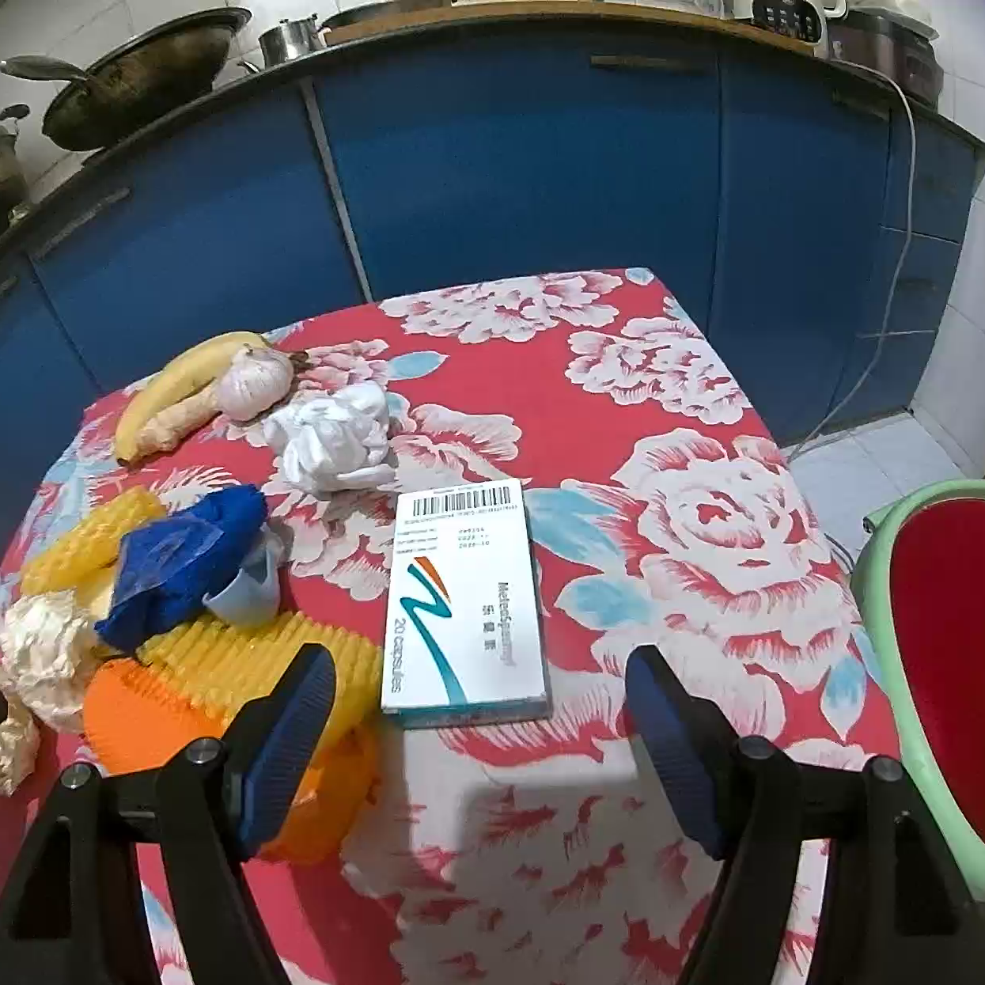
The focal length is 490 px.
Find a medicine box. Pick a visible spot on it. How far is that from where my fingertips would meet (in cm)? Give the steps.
Where the fingertips would meet: pixel (489, 659), depth ~ 12.9 cm
Medicine box: pixel (465, 609), depth ~ 15.3 cm
Forward = object depth - fingertip depth = 15.3 - 12.9 = 2.4 cm
Right of the fingertips ~ -0.8 cm
Down from the fingertips ~ -1.0 cm
Total distance = sqrt(forward**2 + right**2 + down**2) = sqrt(2.4**2 + (-0.8)**2 + (-1.0)**2) = 2.7 cm
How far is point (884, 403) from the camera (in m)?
0.84
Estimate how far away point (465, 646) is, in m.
0.14
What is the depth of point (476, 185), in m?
0.43
